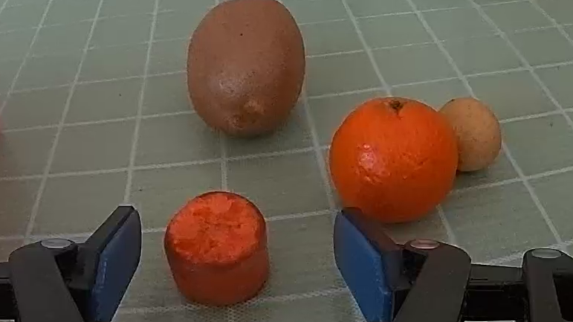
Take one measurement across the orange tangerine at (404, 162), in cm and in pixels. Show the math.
Physical span ≈ 4.0 cm
Opposite edges: (329, 150), (456, 171)
Apparent span = √((456 − 329)² + (171 − 150)²) = 129 px
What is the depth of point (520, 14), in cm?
27.4
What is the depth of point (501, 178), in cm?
18.1
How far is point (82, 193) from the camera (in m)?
0.20
